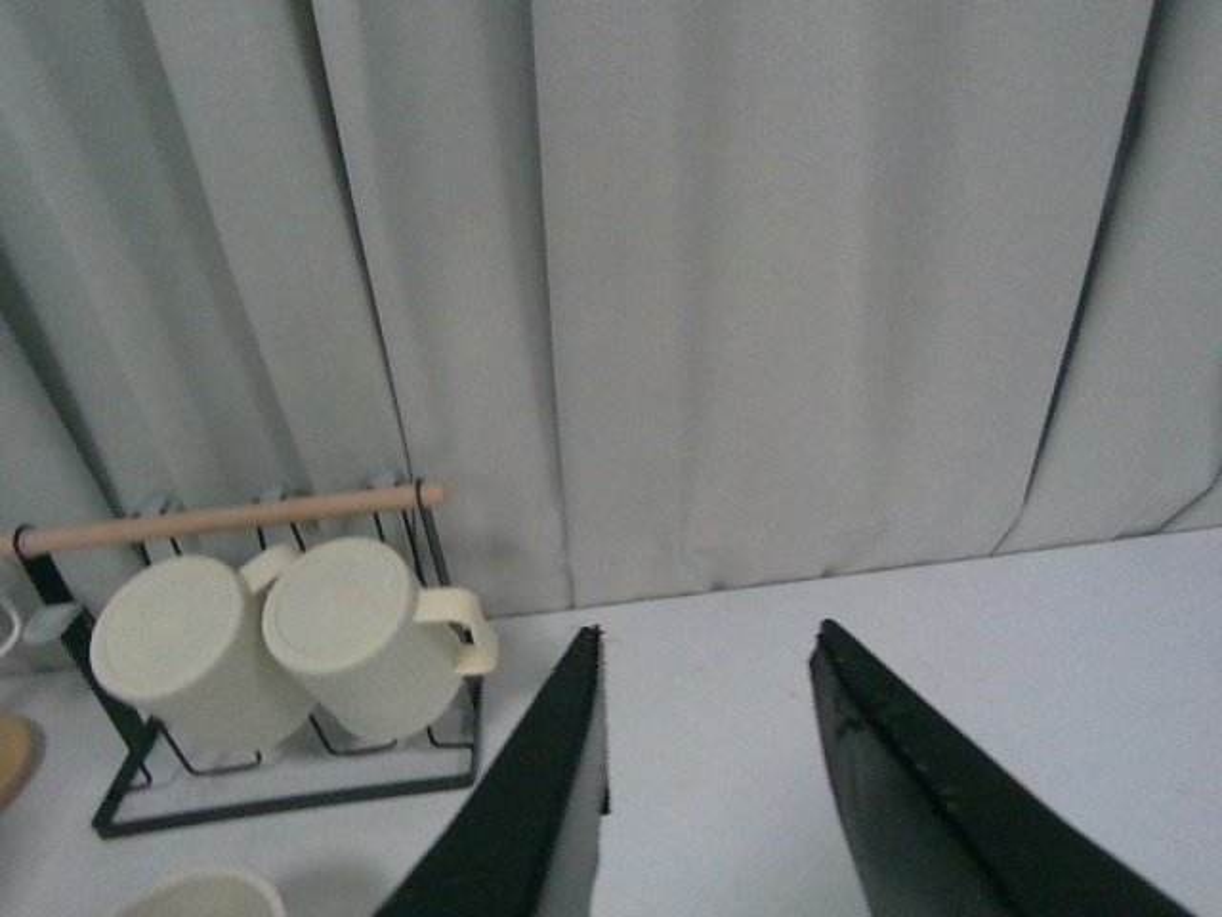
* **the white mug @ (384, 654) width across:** 0.068 metres.
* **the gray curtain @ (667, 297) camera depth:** 0.392 metres.
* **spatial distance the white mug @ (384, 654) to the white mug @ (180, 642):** 0.094 metres.
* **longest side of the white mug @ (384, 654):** 0.101 metres.
